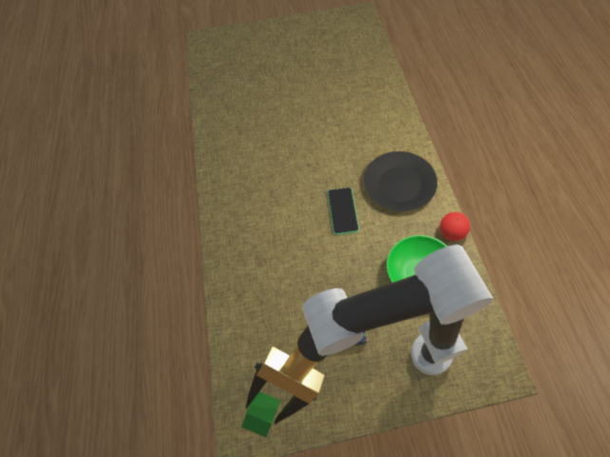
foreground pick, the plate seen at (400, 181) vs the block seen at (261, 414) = the block
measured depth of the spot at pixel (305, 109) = 1.397 m
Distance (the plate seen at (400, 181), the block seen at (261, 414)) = 0.733 m
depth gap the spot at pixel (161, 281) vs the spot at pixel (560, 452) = 0.467 m
